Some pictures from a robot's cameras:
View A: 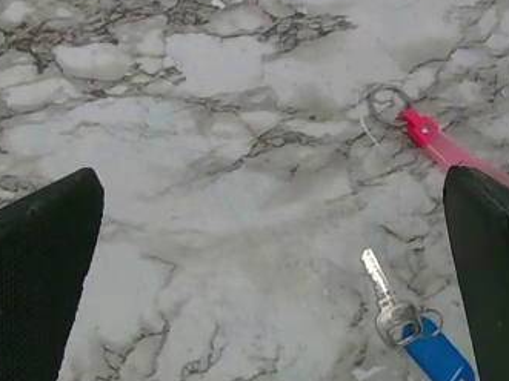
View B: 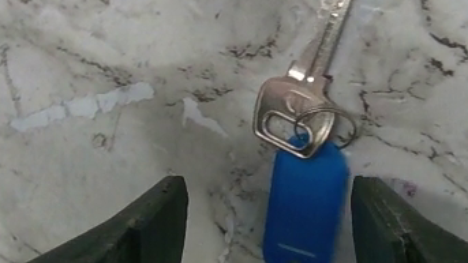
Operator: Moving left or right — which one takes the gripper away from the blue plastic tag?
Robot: Left.
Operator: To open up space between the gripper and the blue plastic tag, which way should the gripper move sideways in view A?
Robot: Left.
